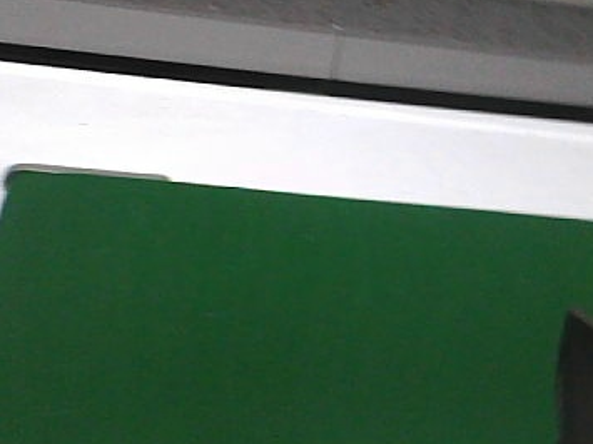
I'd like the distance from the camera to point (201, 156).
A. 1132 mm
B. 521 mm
B

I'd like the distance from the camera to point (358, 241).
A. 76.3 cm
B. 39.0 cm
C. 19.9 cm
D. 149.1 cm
B

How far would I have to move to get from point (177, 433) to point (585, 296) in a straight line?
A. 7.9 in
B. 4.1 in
A

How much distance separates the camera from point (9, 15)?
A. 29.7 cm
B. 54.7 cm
B

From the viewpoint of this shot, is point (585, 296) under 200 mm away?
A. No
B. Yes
A

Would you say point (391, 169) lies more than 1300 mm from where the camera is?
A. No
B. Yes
A

